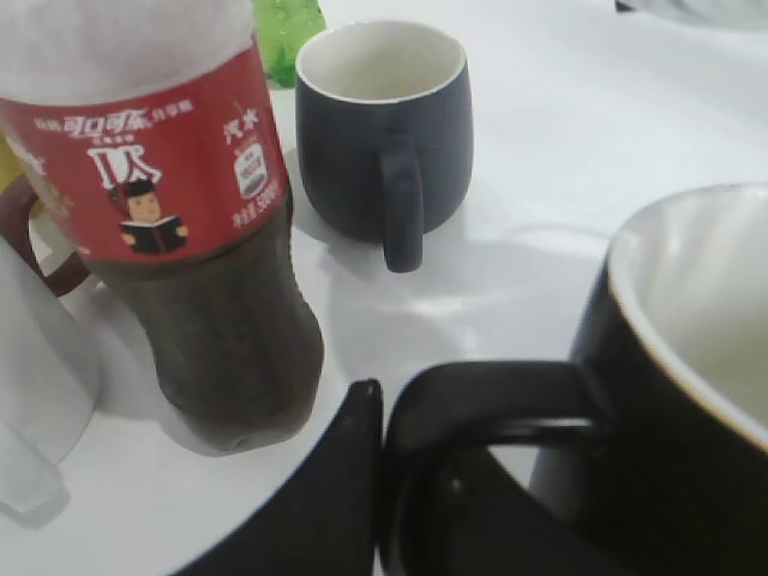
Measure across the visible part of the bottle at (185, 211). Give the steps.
True size ≈ 5.2 cm
Edge pixels: (69, 236), (289, 190)
Size in pixels = √((289 − 69)² + (236 − 190)²) = 225 px
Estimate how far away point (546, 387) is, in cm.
8.6
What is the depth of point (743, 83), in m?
0.377
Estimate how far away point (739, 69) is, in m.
0.389
